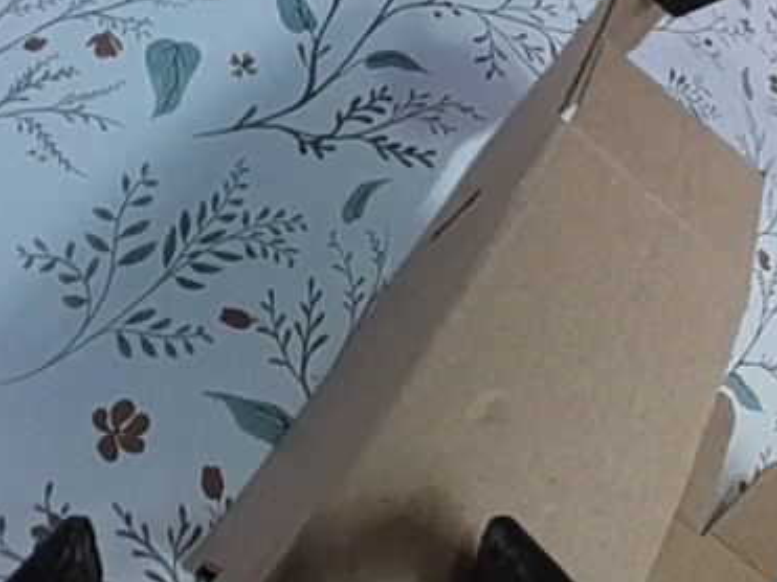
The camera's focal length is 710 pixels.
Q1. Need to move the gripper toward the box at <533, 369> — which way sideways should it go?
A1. right

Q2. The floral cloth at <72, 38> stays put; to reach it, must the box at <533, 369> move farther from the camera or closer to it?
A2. farther

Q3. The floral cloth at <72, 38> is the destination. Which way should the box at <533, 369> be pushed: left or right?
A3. left

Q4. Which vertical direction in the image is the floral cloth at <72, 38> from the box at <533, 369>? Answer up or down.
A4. up

